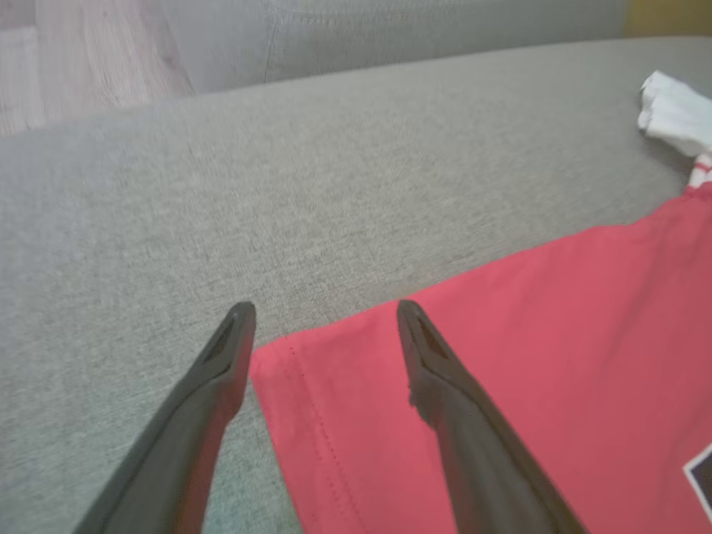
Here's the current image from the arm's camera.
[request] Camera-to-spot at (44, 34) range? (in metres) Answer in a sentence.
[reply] The depth is 0.691 m.
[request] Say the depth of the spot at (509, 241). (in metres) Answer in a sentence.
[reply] It's roughly 0.180 m from the lens.
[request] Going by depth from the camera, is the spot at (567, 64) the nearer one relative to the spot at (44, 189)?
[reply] No
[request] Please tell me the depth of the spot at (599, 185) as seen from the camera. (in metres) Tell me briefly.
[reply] Roughly 0.212 m.
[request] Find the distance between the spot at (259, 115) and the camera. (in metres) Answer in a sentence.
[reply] It's roughly 0.205 m from the lens.
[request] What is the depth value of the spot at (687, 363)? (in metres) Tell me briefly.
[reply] Roughly 0.164 m from the viewpoint.
